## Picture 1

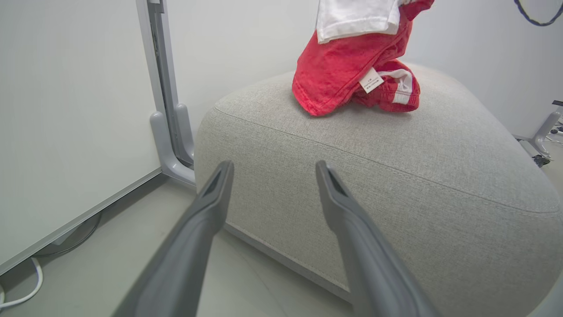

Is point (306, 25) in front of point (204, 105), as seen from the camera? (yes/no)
No
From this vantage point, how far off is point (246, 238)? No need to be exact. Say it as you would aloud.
Forty-five centimetres
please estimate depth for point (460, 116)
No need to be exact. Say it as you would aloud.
Thirty-five centimetres
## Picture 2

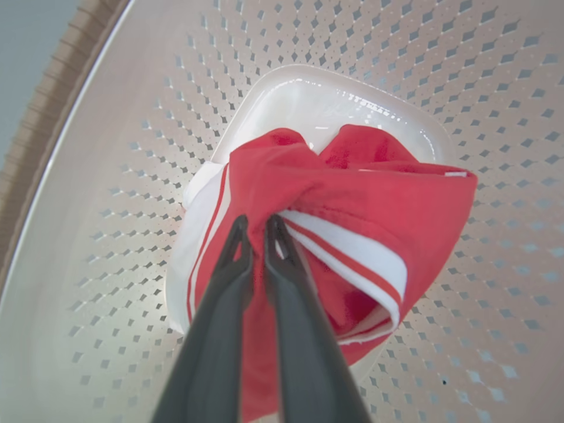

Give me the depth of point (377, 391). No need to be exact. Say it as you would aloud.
Twenty centimetres
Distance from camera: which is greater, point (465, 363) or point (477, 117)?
Point (477, 117)
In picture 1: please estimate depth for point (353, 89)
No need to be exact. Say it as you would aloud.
Thirty-one centimetres
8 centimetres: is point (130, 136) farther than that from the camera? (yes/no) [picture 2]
Yes
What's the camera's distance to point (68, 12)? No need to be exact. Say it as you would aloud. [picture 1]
Thirty-four centimetres
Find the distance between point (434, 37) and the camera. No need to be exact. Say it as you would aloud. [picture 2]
Seventeen centimetres
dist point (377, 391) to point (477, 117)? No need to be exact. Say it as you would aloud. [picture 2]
Twenty centimetres
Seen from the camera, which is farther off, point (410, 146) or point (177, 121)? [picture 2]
Point (410, 146)
